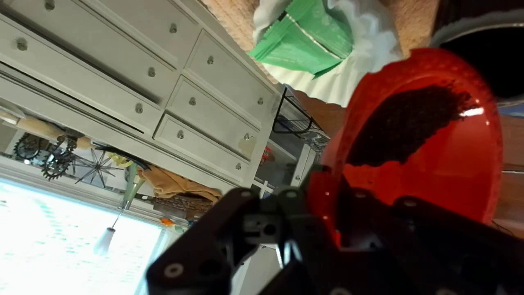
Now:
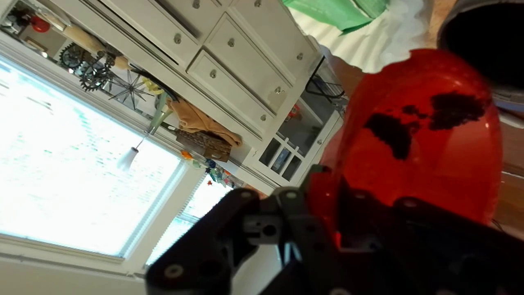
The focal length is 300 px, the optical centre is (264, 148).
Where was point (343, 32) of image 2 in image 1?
[315, 76]
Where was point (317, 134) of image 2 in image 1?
[293, 171]
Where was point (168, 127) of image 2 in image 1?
[143, 197]
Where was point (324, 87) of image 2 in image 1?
[290, 125]
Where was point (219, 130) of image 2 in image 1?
[197, 189]
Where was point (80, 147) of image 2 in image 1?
[49, 241]
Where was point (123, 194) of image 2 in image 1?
[104, 281]
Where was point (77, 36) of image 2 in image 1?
[32, 126]
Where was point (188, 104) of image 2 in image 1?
[160, 169]
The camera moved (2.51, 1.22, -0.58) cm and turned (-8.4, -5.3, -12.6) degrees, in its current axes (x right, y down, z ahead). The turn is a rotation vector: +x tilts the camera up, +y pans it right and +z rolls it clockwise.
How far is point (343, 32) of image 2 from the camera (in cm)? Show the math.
Match in image 1: (315, 76)
Lens distortion: small
Without the rotation = (315, 76) rotated by (8.4, 5.3, 12.6) degrees = (368, 43)
Disparity in x = 368 - 343 = 25 px
Pixels from centre = 368 - 264 = 104 px
Depth = (focal length · move right - pixels from centre · move ahead) / disparity = (300 · 2.51 - 104 · (-0.58)) / 25 = (753 - (-60.32)) / 25 = 813.32 / 25 = 32.5 cm
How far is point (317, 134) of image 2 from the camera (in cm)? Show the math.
Match in image 1: (293, 171)
Lens distortion: small
Without the rotation = (293, 171) rotated by (8.4, 5.3, 12.6) degrees = (320, 136)
Disparity in x = 320 - 317 = 3 px, too small to triangulate
Depth by eye ≈ 271.4 cm
